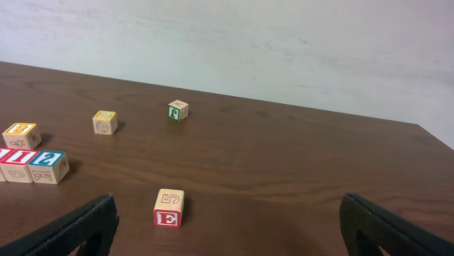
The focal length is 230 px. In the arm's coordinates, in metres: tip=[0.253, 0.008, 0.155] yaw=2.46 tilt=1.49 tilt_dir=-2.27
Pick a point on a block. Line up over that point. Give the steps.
Block: at (167, 212)
Where the gripper would land: below the image
Gap right in the image ≈ -0.048 m
Gap up in the image ≈ 0.109 m
Image right, in the arm's axes = (cos(yaw), sin(yaw)) = (cos(2.46), sin(2.46)) = (-0.777, 0.630)
Image up, in the arm's axes = (-sin(yaw), cos(yaw)) = (-0.630, -0.777)
Move = gap right × image right + gap up × image up = -0.048 × (-0.777, 0.630) + 0.109 × (-0.630, -0.777) = (-0.031, -0.115) m
Target = tip + move = (0.253, 0.008) + (-0.031, -0.115) = (0.222, -0.107) m
Length of the move = √((-0.031)² + (-0.115)²) = 0.119 m
Lined up to begin with (within 0.02 m)? 0.119 ≥ 0.02, so no
